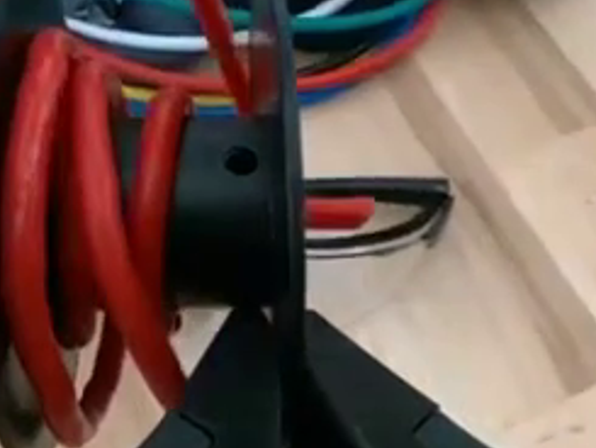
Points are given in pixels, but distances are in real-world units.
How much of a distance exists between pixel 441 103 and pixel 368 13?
0.125 ft

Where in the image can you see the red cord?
(64, 188)

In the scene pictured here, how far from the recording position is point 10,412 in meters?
0.09

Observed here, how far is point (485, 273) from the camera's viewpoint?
243mm

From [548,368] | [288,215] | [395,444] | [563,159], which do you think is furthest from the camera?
[563,159]

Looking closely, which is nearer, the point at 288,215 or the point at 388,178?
the point at 288,215

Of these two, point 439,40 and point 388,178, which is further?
point 439,40

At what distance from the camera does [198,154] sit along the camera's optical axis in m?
0.11

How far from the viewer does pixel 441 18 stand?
28.1 cm

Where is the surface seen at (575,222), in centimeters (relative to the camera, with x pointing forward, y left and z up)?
(24.9, -8.2, 0.1)

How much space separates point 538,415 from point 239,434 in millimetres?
175

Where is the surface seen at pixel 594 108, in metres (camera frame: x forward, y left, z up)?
(0.265, -0.094, 0.037)

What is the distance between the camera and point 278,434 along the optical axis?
7.2cm

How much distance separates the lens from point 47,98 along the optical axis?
9.7 cm

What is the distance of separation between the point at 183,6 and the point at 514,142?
0.12 metres

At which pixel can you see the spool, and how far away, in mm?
(220, 225), 102 mm

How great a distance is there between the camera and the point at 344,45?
26.8 centimetres

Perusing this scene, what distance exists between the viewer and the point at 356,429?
0.07 meters
